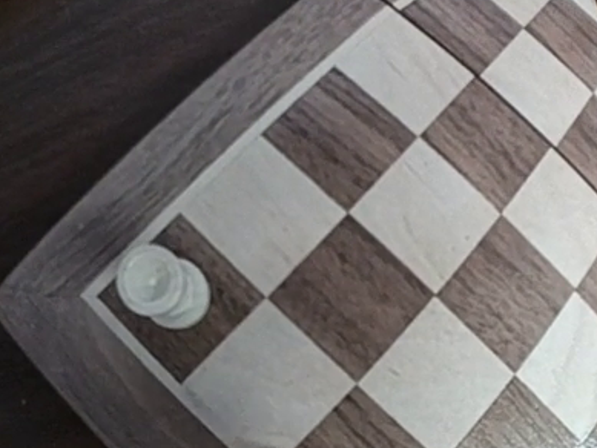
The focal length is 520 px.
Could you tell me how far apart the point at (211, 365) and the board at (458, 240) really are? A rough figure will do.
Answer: It's about 0.07 m.
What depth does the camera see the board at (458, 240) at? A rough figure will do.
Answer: That's 0.13 m.
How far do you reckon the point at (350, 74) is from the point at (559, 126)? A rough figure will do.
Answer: Close to 0.07 m.
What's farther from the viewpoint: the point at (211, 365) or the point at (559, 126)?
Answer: The point at (559, 126), it's more distant.
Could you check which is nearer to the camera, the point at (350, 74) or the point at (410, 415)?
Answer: Closer: the point at (410, 415)
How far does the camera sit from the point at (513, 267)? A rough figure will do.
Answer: That's 0.13 m.
